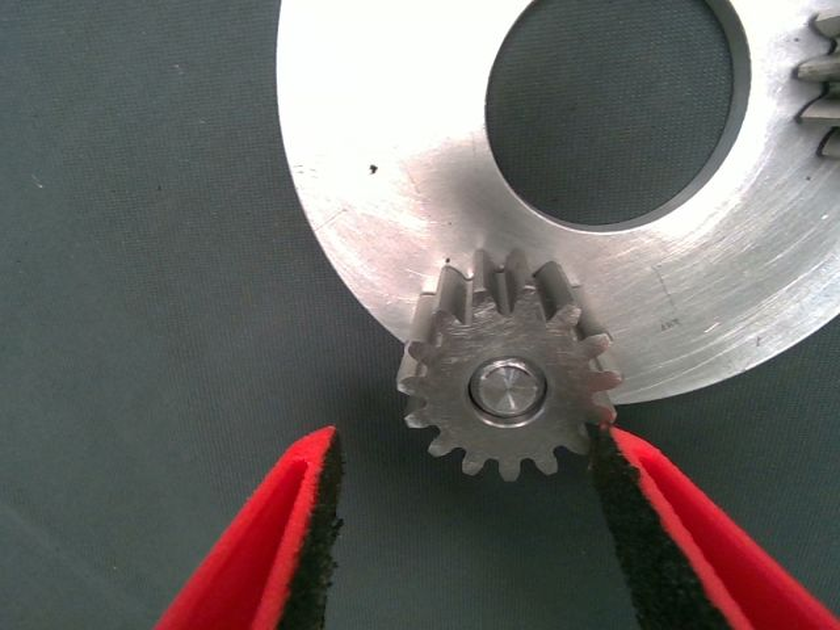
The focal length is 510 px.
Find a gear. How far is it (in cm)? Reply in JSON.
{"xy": [496, 373], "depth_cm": 9.1}
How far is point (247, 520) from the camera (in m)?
0.069
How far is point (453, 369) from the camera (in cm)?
9.1
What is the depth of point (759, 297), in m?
0.110
